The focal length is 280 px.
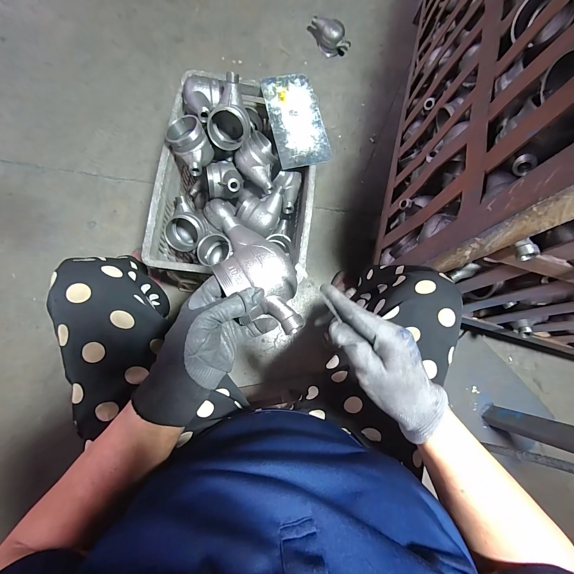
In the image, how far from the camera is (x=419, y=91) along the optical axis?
0.852 metres

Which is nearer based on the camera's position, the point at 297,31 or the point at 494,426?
the point at 494,426

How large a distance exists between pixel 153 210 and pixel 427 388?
612 mm

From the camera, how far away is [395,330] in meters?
0.263

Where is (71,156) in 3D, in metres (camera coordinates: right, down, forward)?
(-0.795, -0.483, 1.033)

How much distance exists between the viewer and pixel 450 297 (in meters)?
0.409

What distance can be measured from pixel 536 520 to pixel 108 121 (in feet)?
4.849

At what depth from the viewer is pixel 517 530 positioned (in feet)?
0.862

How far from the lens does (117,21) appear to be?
3.823ft

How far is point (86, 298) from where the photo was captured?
0.363 m

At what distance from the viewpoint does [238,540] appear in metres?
0.179

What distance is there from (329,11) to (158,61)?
77.3 cm

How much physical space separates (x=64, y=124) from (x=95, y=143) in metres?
0.150

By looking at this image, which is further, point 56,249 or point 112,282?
point 56,249

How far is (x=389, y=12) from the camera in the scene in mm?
1239

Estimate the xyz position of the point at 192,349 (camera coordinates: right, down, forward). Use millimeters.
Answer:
(-84, 56, 249)

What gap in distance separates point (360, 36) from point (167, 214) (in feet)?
3.980

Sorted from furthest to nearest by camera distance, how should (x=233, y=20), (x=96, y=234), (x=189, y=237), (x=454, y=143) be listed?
(x=233, y=20)
(x=96, y=234)
(x=189, y=237)
(x=454, y=143)

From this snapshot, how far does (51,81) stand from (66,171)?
16.02 inches

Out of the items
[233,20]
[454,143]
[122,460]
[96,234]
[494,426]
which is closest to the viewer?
[122,460]

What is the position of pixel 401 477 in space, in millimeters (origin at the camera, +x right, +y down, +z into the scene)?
(102, 169, 249)

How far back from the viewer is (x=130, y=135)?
3.428 ft

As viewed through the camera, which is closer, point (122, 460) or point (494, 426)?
point (122, 460)
